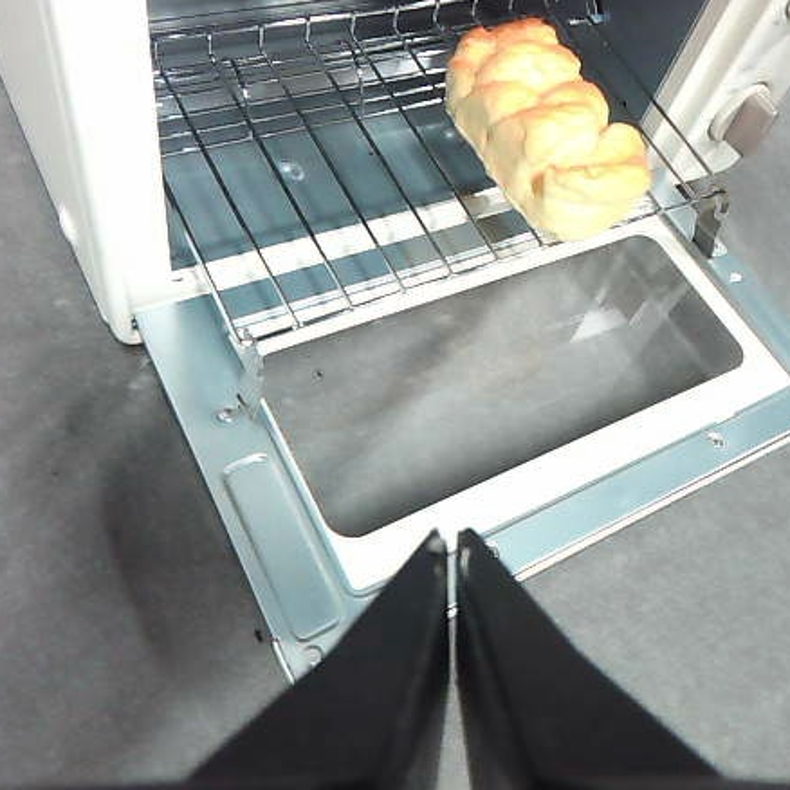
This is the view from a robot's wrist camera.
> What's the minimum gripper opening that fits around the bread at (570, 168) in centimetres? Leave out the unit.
5.9
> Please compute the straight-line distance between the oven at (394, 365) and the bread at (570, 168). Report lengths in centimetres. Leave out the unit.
12.7
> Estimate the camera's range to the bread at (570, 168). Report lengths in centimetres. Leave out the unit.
33.4
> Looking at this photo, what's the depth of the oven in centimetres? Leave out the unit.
39.6
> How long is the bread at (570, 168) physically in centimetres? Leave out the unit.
11.0
